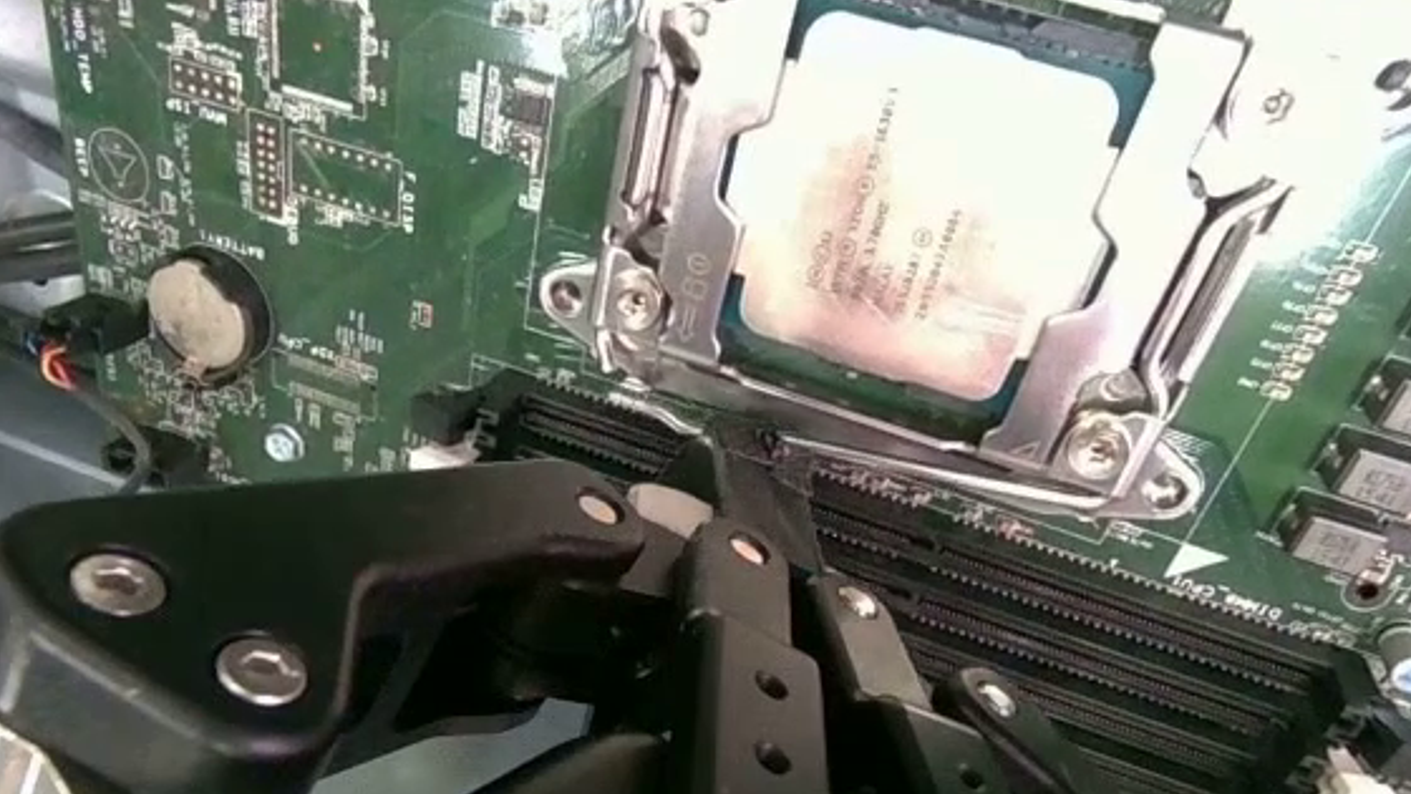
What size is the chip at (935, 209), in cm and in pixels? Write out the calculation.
True size ~ 4.9 cm
Opposite edges: (736, 155), (1103, 256)
Apparent size = sqrt((1103 - 736)**2 + (256 - 155)**2) = 381 px
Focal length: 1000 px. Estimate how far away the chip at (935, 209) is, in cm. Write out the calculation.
Depth = focal length * true size / apparent size = 1000 * 4.9 / 381 = 12.9 cm
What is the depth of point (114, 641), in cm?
6.6
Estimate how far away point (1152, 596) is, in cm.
15.3
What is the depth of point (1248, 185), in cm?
12.0
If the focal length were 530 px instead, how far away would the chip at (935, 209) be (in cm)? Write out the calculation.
Depth = focal length * true size / apparent size = 530 * 4.9 / 381 = 6.8 cm
